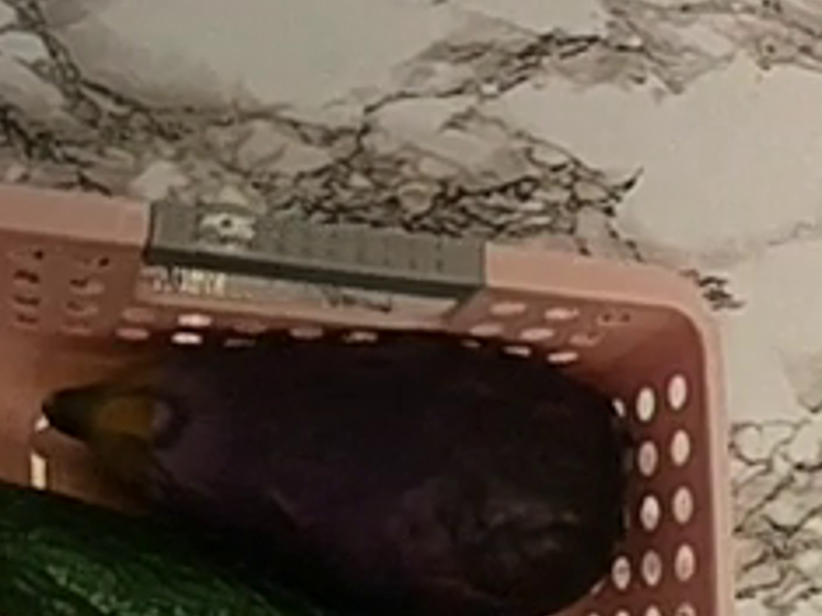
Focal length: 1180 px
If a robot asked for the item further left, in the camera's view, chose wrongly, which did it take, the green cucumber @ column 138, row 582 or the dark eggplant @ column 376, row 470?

the dark eggplant

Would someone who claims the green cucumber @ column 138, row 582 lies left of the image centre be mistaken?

no

